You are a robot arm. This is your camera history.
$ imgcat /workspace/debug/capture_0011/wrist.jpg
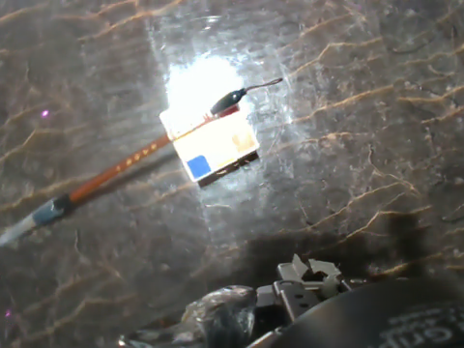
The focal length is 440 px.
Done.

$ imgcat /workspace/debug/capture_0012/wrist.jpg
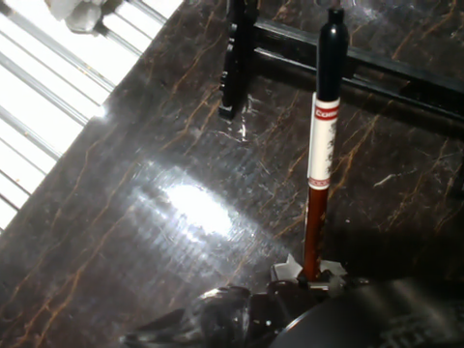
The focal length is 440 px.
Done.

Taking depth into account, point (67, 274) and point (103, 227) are 57 millimeters apart.
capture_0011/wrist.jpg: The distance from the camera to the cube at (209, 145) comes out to 315 millimeters.
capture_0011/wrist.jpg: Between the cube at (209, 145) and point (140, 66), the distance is 108 millimeters.
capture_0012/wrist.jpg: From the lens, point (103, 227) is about 440 millimeters away.
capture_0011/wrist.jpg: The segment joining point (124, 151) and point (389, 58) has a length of 235 millimeters.
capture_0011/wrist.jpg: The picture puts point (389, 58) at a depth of 368 millimeters.
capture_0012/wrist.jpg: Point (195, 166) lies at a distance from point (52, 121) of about 158 millimeters.
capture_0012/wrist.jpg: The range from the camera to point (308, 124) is 445 millimeters.
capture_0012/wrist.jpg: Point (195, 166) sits 444 millimeters from the camera.
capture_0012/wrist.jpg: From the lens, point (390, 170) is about 435 millimeters away.
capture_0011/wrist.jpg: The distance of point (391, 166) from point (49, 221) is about 292 millimeters.
